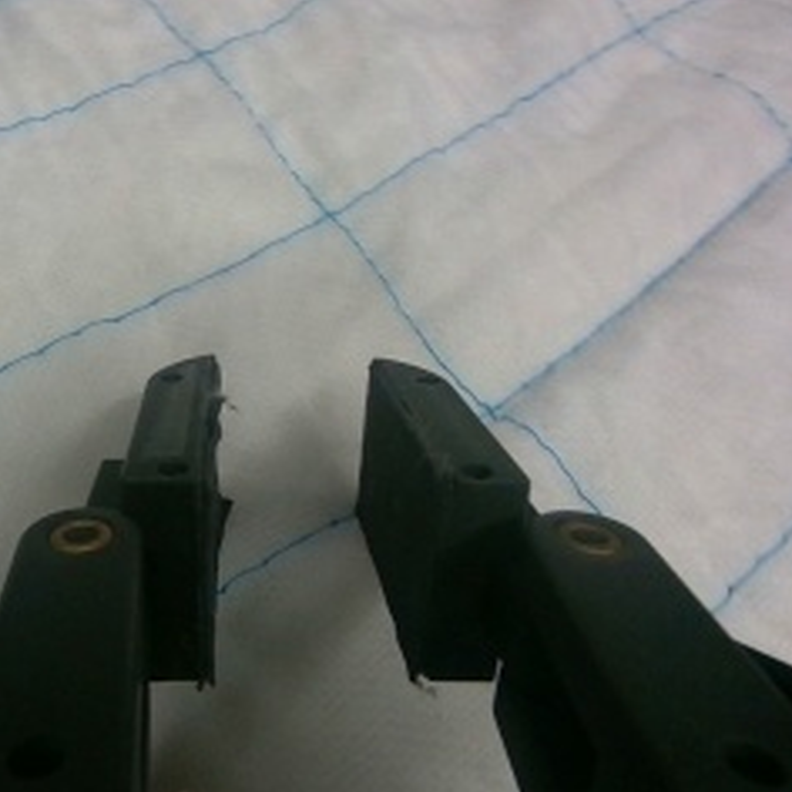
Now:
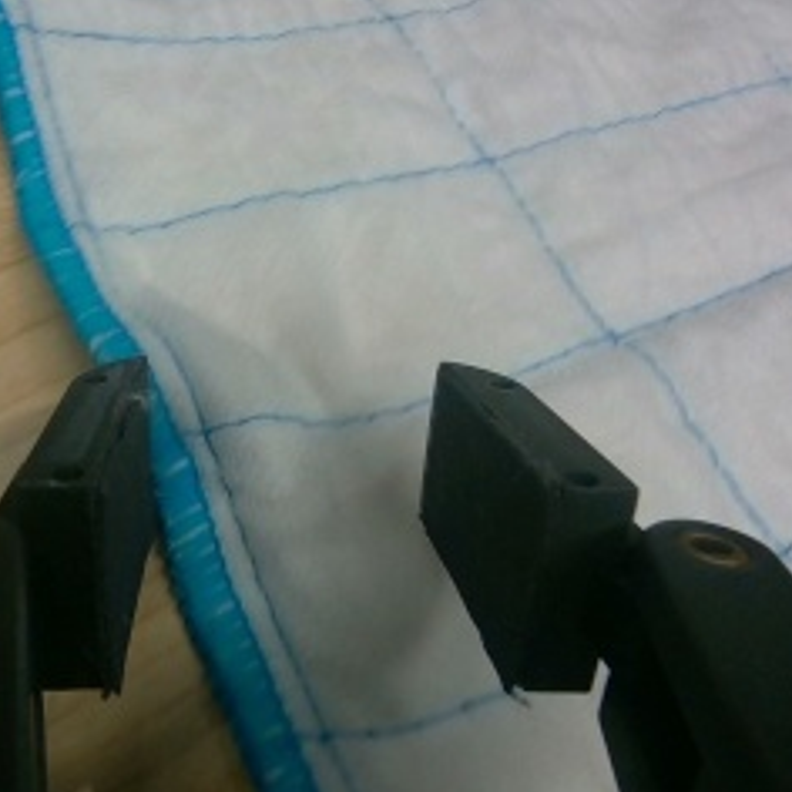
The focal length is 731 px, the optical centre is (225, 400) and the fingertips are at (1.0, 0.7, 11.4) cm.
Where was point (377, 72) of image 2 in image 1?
[191, 132]
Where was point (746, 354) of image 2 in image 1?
[633, 397]
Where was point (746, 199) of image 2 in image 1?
[617, 198]
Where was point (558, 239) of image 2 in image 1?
[416, 303]
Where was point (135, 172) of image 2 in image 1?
out of view
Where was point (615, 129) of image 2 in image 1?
[465, 142]
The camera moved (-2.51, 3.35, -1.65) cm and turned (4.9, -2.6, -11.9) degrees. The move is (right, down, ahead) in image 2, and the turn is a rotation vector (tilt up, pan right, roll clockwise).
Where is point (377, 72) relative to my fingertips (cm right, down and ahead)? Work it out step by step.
Match in image 1: (191, 132)
Lens distortion: small
Without the rotation = (191, 132) rotated by (-4.9, 2.6, 11.9) degrees = (273, 203)
Parallax in y = 203 - 72 = 131 px
Pixels from centre = 203 - 400 = -197 px
Depth = (focal length × move down - pixels from centre × move ahead) / parallax = (731 × 3.35 - (-197) × (-1.65)) / 131 = (2448.85 - 325.05) / 131 = 2123.8 / 131 = 16.2 cm
Right of the camera = (x - centre x) × depth / focal length = (377 - 225) × 16.2 / 731 = 3.4 cm
Down from the camera = (y - centre y) × depth / focal length = (72 - 400) × 16.2 / 731 = -7.3 cm
Offset = (right, down, depth) - fingertips = (3.4, -7.3, 16.2) - (1.0, 0.7, 11.4) = (2.4, -8.0, 4.8) cm
Between the fingers? no
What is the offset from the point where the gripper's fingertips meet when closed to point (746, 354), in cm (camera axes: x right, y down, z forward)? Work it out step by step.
Match in image 1: (633, 397)
Lens distortion: small
Without the rotation = (633, 397) rotated by (-4.9, 2.6, 11.9) degrees = (666, 551)
Parallax in y = 551 - 354 = 197 px
Pixels from centre = 551 - 400 = 151 px
Depth = (focal length × move down - pixels from centre × move ahead) / parallax = (731 × 3.35 - 151 × (-1.65)) / 197 = (2448.85 - (-249.15)) / 197 = 2698 / 197 = 13.7 cm
Right of the camera = (x - centre x) × depth / focal length = (746 - 225) × 13.7 / 731 = 9.8 cm
Down from the camera = (y - centre y) × depth / focal length = (354 - 400) × 13.7 / 731 = -0.9 cm
Offset = (right, down, depth) - fingertips = (9.8, -0.9, 13.7) - (1.0, 0.7, 11.4) = (8.8, -1.6, 2.3) cm
Between the fingers? no
